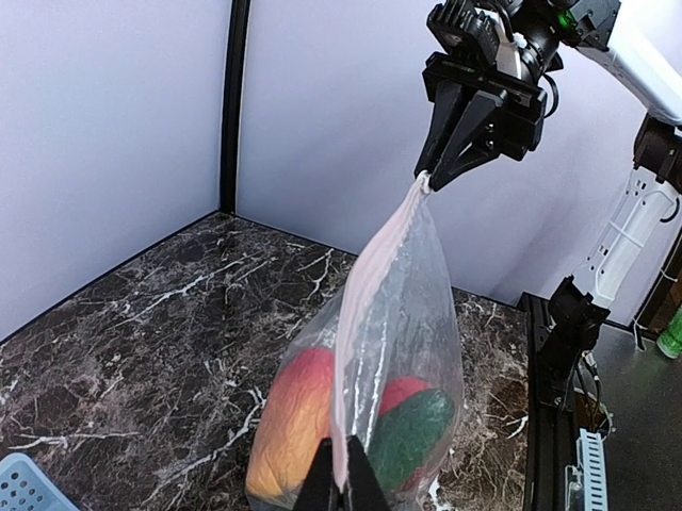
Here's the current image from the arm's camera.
What's the range from the camera to the spot at (184,334)?
Answer:
47.9cm
depth check: the spot at (434,26) vs the spot at (195,52), which is farther
Answer:
the spot at (195,52)
What's the depth to the spot at (169,311)?
Answer:
51.4cm
Where along the depth axis is the spot at (171,332), counting from the camera?
Answer:
47.7cm
What's the depth to the spot at (583,242)?
Answer:
60.5cm
Estimate the real-world distance between the spot at (195,52) and the spot at (184,334).
Answer:
54.2cm
What distance is there between the spot at (268,263) and the spot at (434,26)?
Answer:
53.5cm
